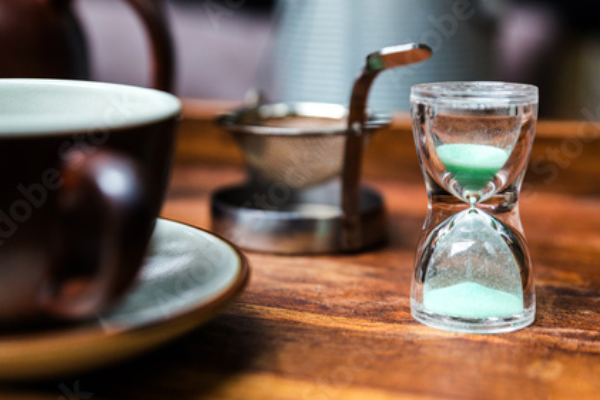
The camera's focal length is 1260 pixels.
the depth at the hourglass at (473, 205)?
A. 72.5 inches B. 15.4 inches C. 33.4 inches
B.

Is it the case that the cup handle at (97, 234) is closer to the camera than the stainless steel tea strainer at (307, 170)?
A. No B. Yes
B.

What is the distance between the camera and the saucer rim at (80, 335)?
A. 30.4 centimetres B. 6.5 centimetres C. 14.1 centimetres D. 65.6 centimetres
A.

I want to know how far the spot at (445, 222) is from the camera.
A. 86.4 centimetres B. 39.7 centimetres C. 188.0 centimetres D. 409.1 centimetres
B.

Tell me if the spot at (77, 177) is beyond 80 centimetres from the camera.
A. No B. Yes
A.

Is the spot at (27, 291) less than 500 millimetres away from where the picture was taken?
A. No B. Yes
B.

